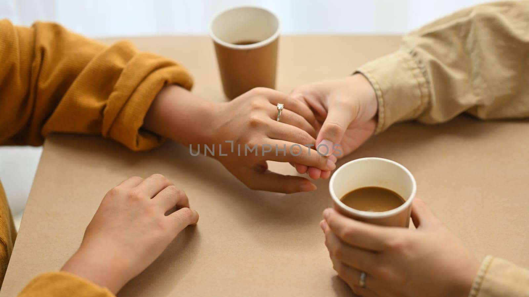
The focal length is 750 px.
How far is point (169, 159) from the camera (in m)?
0.803
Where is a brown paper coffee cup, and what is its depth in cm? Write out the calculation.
Location: (246, 55)
Edge pixels: (245, 7), (245, 91)
Size in pixels = 91 - 7 = 84 px
Physical size ≈ 9.5 cm
Distance = focal length · physical size / size in pixels = 750 · 9.5 / 84 = 84.8 cm
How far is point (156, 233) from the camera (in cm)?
68.2
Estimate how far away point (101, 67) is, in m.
0.810
